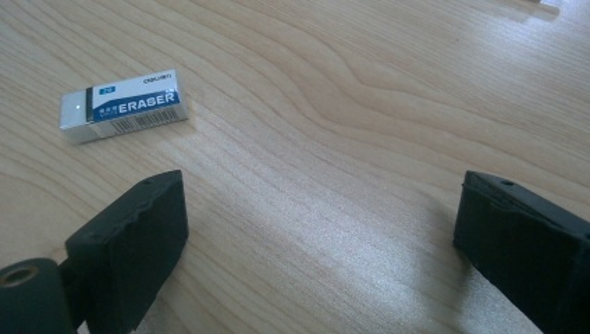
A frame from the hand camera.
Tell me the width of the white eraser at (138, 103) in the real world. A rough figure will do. 2 centimeters.
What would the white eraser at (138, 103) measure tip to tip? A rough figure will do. 4 centimeters.
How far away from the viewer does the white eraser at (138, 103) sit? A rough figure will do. 11 centimeters.
